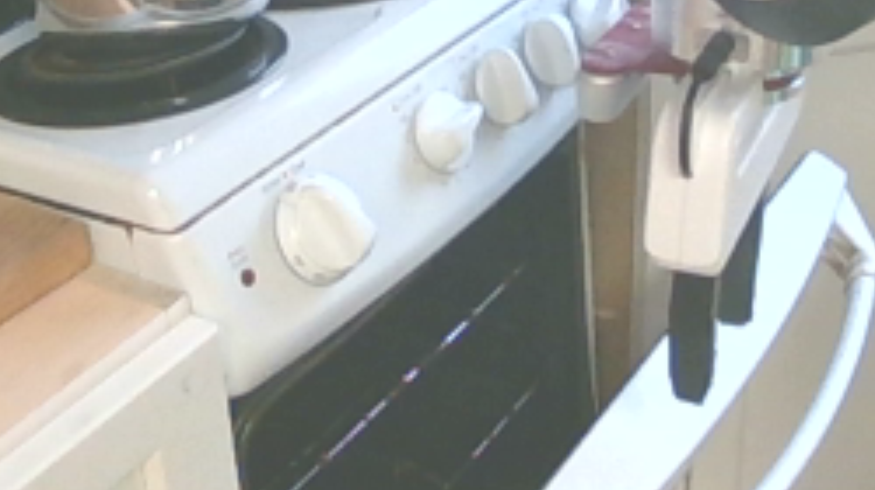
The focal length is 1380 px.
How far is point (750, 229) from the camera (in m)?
0.747
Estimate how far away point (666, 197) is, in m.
0.608
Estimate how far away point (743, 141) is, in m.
0.647
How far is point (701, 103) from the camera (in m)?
0.604
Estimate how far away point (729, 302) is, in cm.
76.6
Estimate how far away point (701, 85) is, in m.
0.605
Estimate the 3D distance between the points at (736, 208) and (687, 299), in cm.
5.7
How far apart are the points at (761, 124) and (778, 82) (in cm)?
2.7
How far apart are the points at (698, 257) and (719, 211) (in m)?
0.024
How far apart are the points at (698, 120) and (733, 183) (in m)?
0.044
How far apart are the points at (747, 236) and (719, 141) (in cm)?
17.2
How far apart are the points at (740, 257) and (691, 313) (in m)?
0.097
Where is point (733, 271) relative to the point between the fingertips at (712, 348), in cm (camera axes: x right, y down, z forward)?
1.7, -3.7, 2.6
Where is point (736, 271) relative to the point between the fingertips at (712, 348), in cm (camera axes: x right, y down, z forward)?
1.9, -3.7, 2.5
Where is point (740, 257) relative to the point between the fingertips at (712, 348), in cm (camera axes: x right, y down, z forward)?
2.0, -4.5, 2.2
